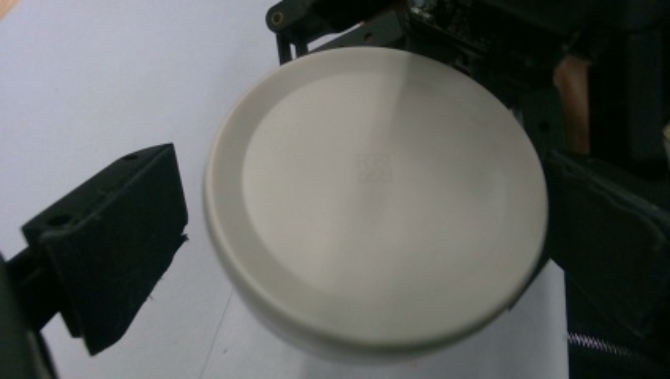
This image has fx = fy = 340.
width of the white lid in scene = 8 cm
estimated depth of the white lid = 8 cm
